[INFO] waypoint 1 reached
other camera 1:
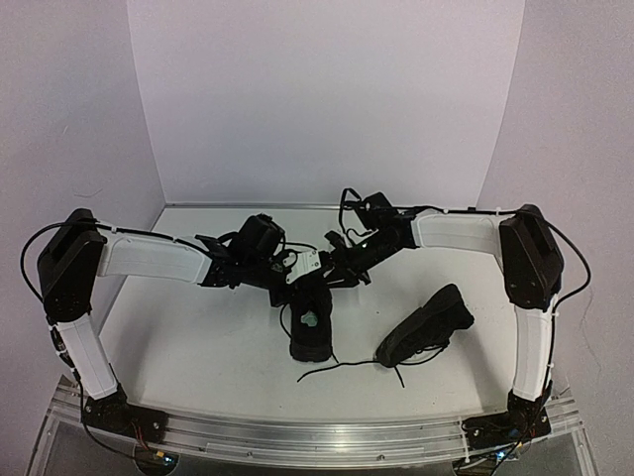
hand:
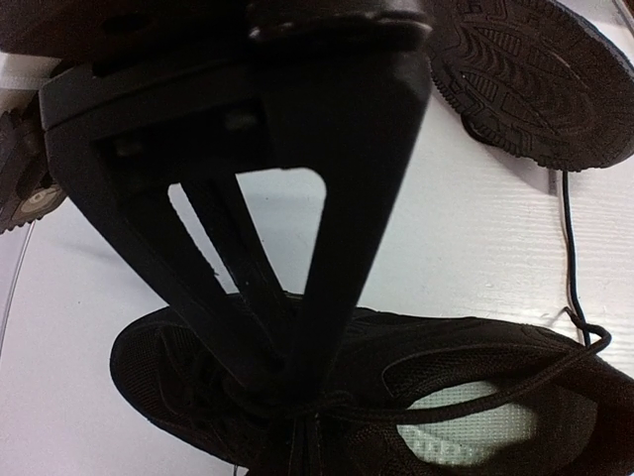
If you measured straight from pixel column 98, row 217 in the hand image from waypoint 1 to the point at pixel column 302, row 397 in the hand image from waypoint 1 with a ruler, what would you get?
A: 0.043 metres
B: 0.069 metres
B: 0.069 metres
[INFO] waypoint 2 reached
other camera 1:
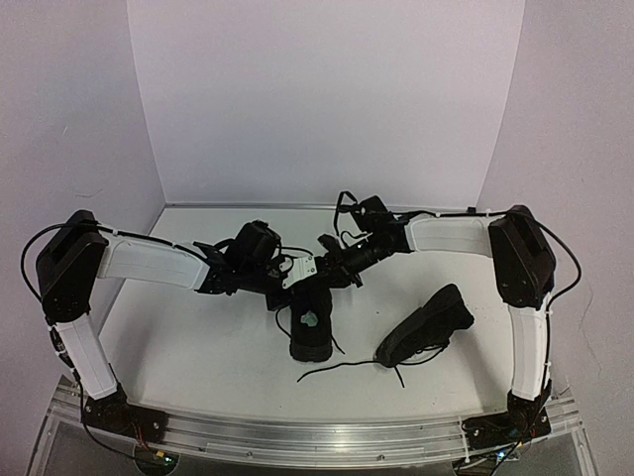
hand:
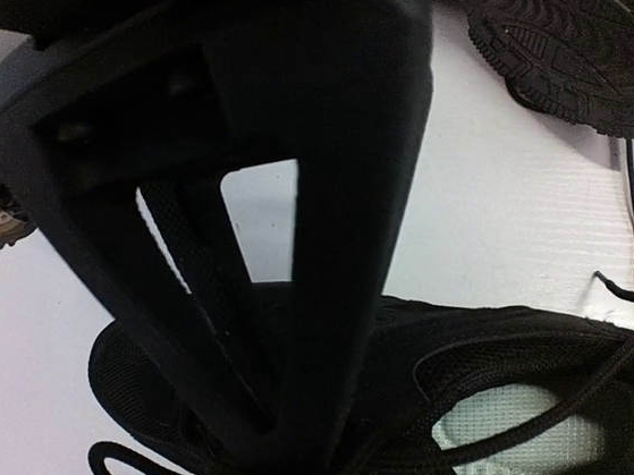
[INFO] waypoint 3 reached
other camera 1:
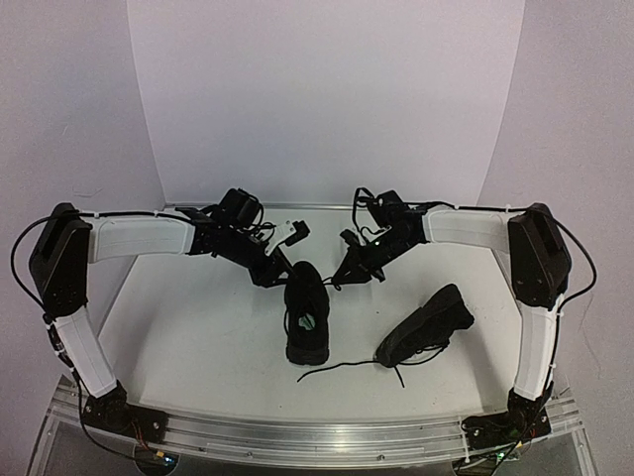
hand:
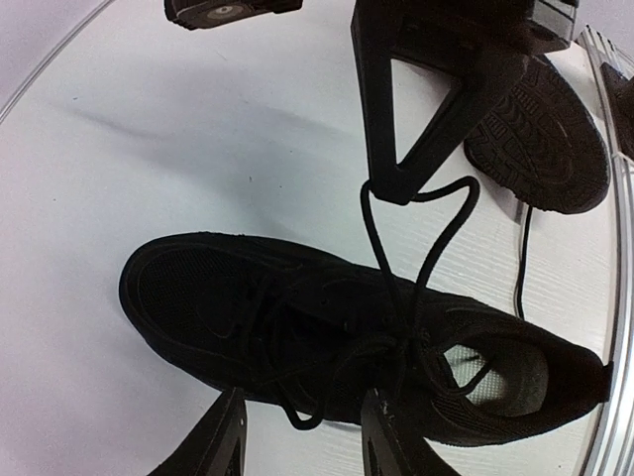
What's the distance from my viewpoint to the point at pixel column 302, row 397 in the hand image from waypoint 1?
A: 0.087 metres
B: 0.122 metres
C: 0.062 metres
A: 0.087 metres
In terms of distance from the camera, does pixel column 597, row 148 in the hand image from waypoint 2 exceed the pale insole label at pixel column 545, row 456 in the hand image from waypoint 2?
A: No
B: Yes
B: Yes
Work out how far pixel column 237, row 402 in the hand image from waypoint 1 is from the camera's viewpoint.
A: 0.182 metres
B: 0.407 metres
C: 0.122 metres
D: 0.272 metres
C: 0.122 metres
